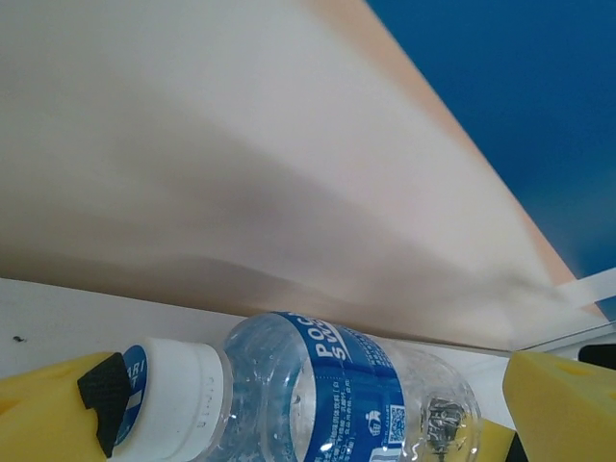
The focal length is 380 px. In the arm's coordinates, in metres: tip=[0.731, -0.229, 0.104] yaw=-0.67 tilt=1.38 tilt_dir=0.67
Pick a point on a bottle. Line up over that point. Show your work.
Bottle: pixel (298, 387)
Going straight down, the gripper lands at: (234, 405)
Gap right in the image ≈ 0.017 m
Gap up in the image ≈ 0.008 m
Image right, in the arm's axes = (cos(yaw), sin(yaw)) = (cos(-0.67), sin(-0.67)) = (0.784, -0.621)
Image up, in the arm's axes = (-sin(yaw), cos(yaw)) = (0.621, 0.784)
Move = gap right · image right + gap up · image up = 0.017 · (0.784, -0.621) + 0.008 · (0.621, 0.784) = (0.018, -0.004) m
Goal = tip + move = (0.731, -0.229) + (0.018, -0.004) = (0.749, -0.233) m
Length of the move = √(0.018² + (-0.004)²) = 0.018 m
Lined up before moving (within 0.02 m)? 0.018 < 0.02, so yes
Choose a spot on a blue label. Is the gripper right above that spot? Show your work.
Blue label: pixel (133, 368)
Going straight down, the gripper lands at: (234, 405)
Gap right in the image ≈ -0.027 m
Gap up in the image ≈ 0.004 m
Image right, in the arm's axes = (cos(yaw), sin(yaw)) = (cos(-0.67), sin(-0.67)) = (0.784, -0.621)
Image up, in the arm's axes = (-sin(yaw), cos(yaw)) = (0.621, 0.784)
Move = gap right · image right + gap up · image up = -0.027 · (0.784, -0.621) + 0.004 · (0.621, 0.784) = (-0.019, 0.020) m
Goal = tip + move = (0.731, -0.229) + (-0.019, 0.020) = (0.712, -0.209) m
Length of the move = √((-0.019)² + 0.020²) = 0.028 m
Lined up (within 0.02 m)? 0.028 ≥ 0.02, so no
